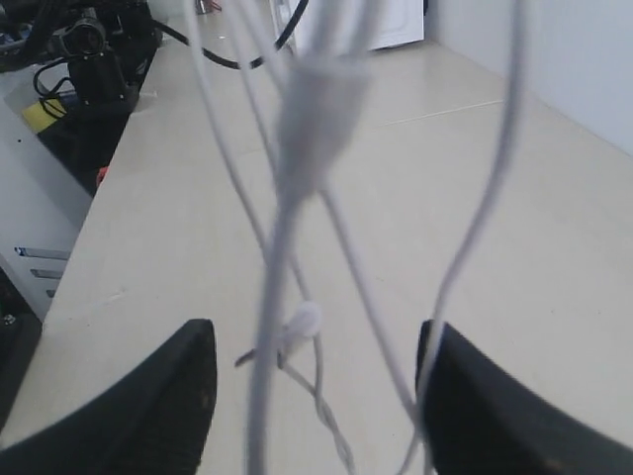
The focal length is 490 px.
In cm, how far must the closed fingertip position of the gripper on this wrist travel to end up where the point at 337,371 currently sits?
30.7

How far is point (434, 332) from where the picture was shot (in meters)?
0.107

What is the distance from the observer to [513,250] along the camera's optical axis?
50.4 centimetres

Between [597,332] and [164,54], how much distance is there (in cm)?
137.1

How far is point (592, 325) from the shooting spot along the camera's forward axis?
413 mm

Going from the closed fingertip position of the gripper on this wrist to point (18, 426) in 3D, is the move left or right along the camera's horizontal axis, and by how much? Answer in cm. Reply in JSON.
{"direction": "left", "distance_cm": 25.4}

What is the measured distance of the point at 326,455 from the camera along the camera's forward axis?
1.157ft

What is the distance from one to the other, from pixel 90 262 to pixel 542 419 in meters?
0.615

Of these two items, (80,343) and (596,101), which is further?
(596,101)

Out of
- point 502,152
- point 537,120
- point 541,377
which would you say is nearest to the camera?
point 541,377

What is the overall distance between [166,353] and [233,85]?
103.4 cm

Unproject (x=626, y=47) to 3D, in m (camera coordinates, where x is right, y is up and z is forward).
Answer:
(0.375, 0.206, 0.591)

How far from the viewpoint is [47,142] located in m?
1.441

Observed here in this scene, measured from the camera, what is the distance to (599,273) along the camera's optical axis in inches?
18.12

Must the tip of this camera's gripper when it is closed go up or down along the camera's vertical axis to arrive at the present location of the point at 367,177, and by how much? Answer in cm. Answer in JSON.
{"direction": "up", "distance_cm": 9.0}

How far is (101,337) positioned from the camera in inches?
19.34

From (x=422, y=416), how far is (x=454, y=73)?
0.936 metres

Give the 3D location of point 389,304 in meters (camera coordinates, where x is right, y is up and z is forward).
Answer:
(0.071, -0.082, 0.466)

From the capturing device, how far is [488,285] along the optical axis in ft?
1.535

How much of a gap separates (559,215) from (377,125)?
349mm

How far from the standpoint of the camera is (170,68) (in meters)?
1.306

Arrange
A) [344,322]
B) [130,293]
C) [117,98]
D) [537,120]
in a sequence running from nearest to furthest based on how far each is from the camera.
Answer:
[344,322], [130,293], [537,120], [117,98]

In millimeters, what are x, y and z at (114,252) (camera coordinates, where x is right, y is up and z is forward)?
(-252, -43, 614)

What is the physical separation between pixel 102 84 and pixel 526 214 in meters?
0.971

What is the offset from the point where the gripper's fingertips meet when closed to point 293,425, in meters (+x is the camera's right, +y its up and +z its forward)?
(-0.018, -0.125, 0.257)

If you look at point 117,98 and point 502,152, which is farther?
point 117,98

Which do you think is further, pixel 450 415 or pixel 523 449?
pixel 450 415
